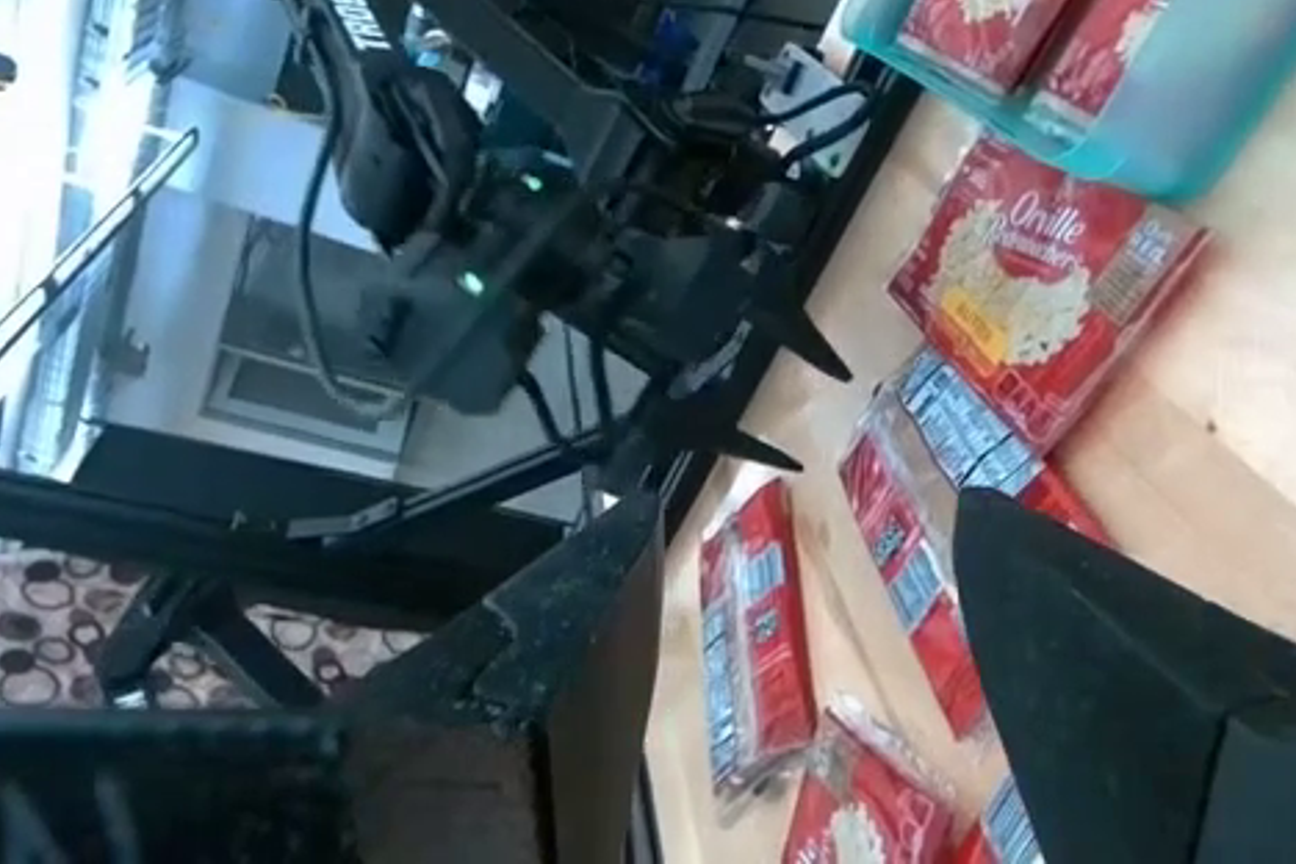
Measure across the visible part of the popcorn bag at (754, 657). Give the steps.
True size ≈ 15.6 cm
Edge pixels: (740, 509), (767, 779)
Apparent size = √((767 − 740)² + (779 − 509)²) = 271 px
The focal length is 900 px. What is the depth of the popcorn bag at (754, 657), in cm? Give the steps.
Depth = focal length × true size / apparent size = 900 × 15.6 / 271 = 51.8 cm
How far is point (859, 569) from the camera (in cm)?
45.8
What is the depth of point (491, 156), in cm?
44.3
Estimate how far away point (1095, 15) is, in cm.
39.3
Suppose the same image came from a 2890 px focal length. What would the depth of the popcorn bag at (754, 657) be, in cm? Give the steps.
Depth = focal length × true size / apparent size = 2890 × 15.6 / 271 = 166.4 cm
